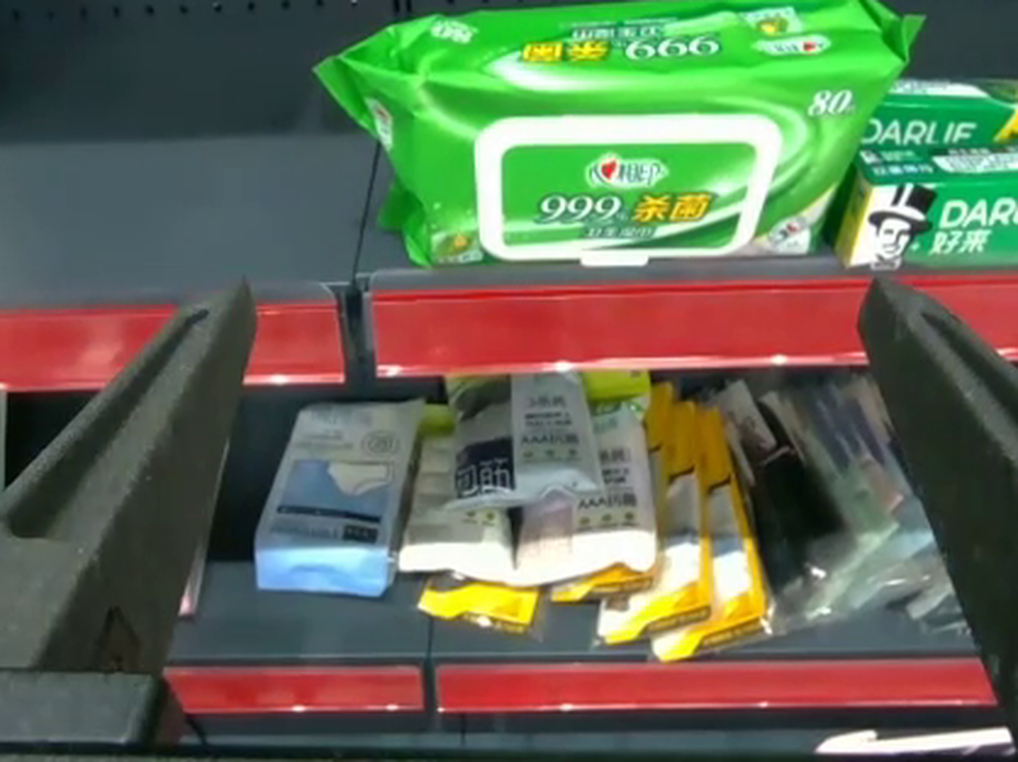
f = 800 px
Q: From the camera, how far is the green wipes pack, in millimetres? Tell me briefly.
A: 310 mm, roughly.
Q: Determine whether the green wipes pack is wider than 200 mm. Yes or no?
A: no
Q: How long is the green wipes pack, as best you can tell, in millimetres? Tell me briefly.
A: I'd say 200 mm.
